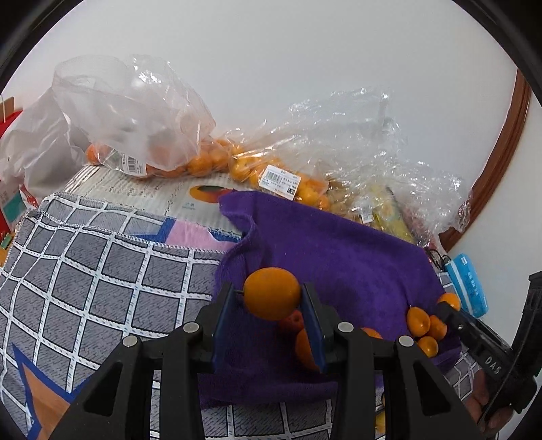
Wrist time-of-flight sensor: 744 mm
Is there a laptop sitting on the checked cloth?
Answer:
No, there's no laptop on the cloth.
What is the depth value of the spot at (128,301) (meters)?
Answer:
I'd estimate 0.137 m.
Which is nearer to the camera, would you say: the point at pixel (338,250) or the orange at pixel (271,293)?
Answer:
The orange is nearer the lens.
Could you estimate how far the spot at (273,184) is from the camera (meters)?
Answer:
The spot at (273,184) sits about 0.301 m away.
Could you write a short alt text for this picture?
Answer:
A black gripper holds a round orange fruit above a purple container, with clear plastic bags of fruit behind it.
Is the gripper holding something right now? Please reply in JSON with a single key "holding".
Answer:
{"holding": true}
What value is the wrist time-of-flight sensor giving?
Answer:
The wrist time-of-flight sensor reads 744 mm.
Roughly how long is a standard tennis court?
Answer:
About 24 metres
